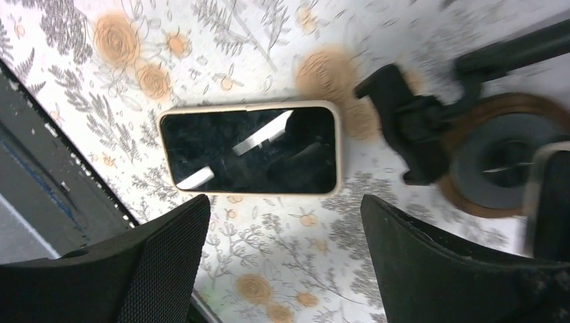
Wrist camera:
Prompt: Advance the TCP 20 centimetres along its approach direction: would it remain short of the round brown-edged disc at column 495, row 105? (Y/N)
Response: N

Prompt: Advance the TCP 20 centimetres along its approach direction: would it remain short of the phone at column 260, row 149? (Y/N)
Response: N

Prompt: Find the left/right offset of the round brown-edged disc at column 495, row 105 relative to the tips of the gripper. A rough figure will do. Don't use digits.
Response: fourteen centimetres to the right

Prompt: How should I move, left or right, to get my gripper in line with the phone at column 260, row 149?
Response: left

